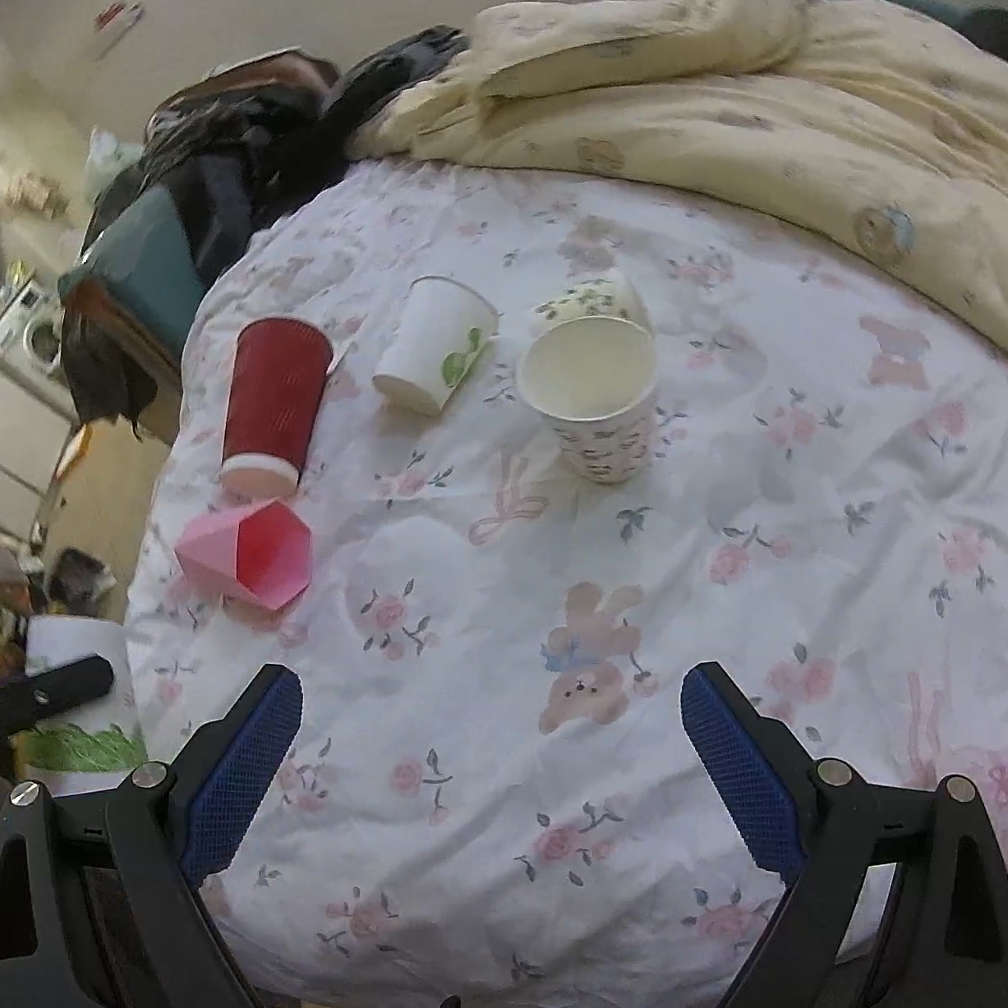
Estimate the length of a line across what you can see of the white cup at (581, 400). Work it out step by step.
True span ≈ 6.2 cm
Opposite edges: (523, 400), (655, 400)
Apparent span = 655 - 523 = 132 px
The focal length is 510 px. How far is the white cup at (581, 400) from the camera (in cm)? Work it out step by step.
Depth = focal length * true span / apparent span = 510 * 6.2 / 132 = 24.0 cm
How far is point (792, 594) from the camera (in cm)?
20.9
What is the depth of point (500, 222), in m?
0.451
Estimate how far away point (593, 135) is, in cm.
37.5
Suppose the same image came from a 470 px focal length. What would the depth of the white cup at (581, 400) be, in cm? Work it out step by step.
Depth = focal length * true span / apparent span = 470 * 6.2 / 132 = 22.1 cm
